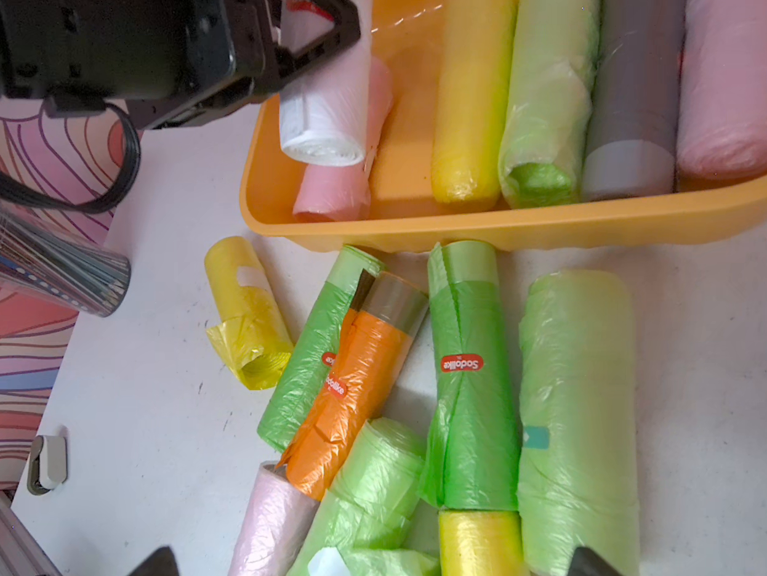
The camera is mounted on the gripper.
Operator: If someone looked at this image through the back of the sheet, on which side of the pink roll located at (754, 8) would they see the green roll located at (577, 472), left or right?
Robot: Right
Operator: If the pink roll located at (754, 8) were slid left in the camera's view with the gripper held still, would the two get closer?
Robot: Yes
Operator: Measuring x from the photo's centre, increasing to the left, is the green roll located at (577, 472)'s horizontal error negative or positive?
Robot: Negative
